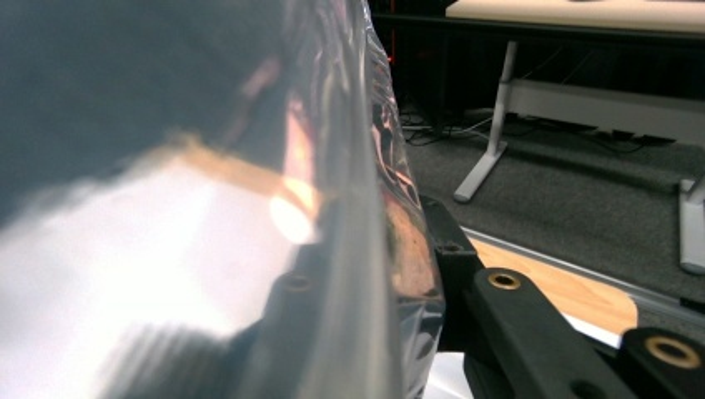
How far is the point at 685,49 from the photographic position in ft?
2.491

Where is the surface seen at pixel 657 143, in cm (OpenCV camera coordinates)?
(144.4, -26.2, 169.4)

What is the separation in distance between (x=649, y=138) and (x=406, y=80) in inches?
47.58

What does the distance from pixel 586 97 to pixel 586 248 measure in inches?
23.13

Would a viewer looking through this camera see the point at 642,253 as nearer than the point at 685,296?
No

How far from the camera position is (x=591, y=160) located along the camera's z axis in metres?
1.641

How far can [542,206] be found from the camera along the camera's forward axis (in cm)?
143.2

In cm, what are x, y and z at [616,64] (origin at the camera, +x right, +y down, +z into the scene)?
(102.5, -52.5, 139.2)

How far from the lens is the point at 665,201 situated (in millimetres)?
1405

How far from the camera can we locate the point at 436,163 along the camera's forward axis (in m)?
1.717

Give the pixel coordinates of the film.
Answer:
(333, 206)

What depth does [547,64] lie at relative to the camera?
59.54 inches

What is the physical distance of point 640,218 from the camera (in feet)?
4.428

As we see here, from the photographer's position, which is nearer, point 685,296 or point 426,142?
point 685,296

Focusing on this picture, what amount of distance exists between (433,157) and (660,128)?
869 millimetres

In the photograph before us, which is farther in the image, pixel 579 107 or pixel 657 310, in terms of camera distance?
pixel 579 107

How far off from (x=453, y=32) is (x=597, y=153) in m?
1.153

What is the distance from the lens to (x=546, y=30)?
0.861 meters
